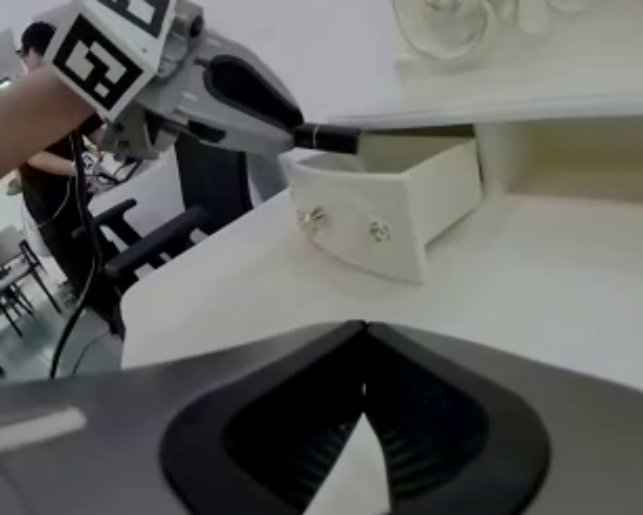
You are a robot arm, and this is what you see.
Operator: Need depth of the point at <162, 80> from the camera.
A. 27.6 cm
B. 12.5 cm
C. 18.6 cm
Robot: C. 18.6 cm
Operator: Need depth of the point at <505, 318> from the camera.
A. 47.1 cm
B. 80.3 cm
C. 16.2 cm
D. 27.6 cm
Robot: C. 16.2 cm
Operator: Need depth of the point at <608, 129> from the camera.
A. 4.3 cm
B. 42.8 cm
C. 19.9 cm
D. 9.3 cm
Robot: C. 19.9 cm
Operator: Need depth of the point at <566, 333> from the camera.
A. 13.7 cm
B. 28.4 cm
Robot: A. 13.7 cm
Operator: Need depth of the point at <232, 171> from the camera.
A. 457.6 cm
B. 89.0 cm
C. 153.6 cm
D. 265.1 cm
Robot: B. 89.0 cm
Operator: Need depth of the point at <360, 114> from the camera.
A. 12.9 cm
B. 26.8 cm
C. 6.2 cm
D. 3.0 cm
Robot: B. 26.8 cm
